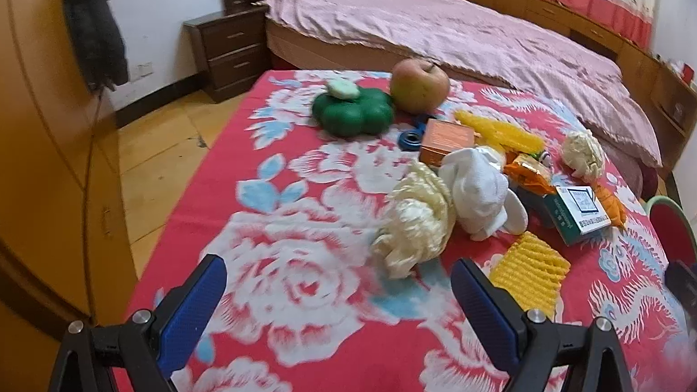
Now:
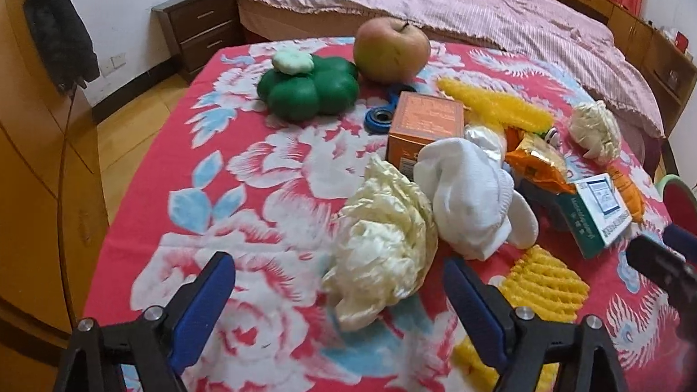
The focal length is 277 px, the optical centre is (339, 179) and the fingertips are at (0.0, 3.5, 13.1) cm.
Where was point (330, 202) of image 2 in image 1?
[374, 195]
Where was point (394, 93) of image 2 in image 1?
[420, 121]
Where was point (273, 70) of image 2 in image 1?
[326, 94]
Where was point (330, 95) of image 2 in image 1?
[372, 118]
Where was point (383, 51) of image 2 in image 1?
[414, 87]
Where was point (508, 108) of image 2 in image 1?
[509, 135]
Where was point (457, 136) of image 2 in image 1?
[469, 147]
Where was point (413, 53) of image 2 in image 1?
[437, 90]
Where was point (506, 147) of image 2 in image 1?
[505, 161]
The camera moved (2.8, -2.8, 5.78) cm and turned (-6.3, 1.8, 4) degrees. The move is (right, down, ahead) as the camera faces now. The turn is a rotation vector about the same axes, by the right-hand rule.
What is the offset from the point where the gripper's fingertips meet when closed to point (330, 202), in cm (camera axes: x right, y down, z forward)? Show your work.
Match in image 1: (374, 195)
Lens distortion: small
Without the rotation = (374, 195) rotated by (6.3, -1.8, -4) degrees = (365, 162)
Parallax in y = 162 − 202 = -40 px
Pixels from centre = 162 − 179 = -17 px
Depth = (focal length × move down − pixels from centre × move ahead) ÷ parallax = (277 × (-2.8) − (-17) × 5.78) ÷ (-40) = (-775.6 − (-98.26)) ÷ (-40) = -677.34 ÷ (-40) = 16.9 cm
Right of the camera = (x − centre x) × depth ÷ focal length = (330 − 339) × 16.9 ÷ 277 = -0.5 cm
Down from the camera = (y − centre y) × depth ÷ focal length = (202 − 179) × 16.9 ÷ 277 = 1.4 cm
Offset = (right, down, depth) − fingertips = (-0.5, 1.4, 16.9) − (0.0, 3.5, 13.1) = (-0.5, -2.1, 3.8) cm
Would the fingertips close on that exact spot? no
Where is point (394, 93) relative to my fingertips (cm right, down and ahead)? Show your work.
Match in image 1: (420, 121)
Lens distortion: too large to triangulate
Depth ≈ 24.4 cm
Right of the camera ≈ 5.1 cm
Down from the camera ≈ -8.0 cm
Offset = (right, down, depth) − fingertips = (5.1, -8.0, 24.4) − (0.0, 3.5, 13.1) = (5.1, -11.5, 11.3) cm
Would the fingertips close on that exact spot? no
